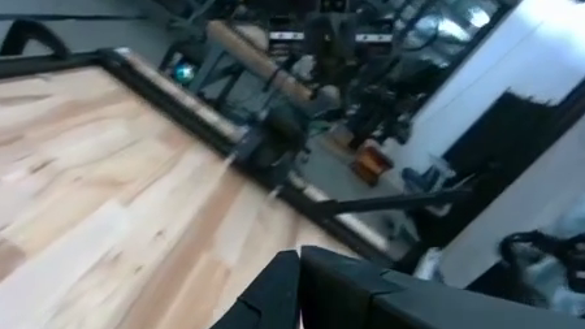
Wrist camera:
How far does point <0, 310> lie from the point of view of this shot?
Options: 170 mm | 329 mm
329 mm
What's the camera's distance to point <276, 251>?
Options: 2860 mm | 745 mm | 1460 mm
745 mm
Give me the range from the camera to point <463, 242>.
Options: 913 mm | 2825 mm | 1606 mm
913 mm
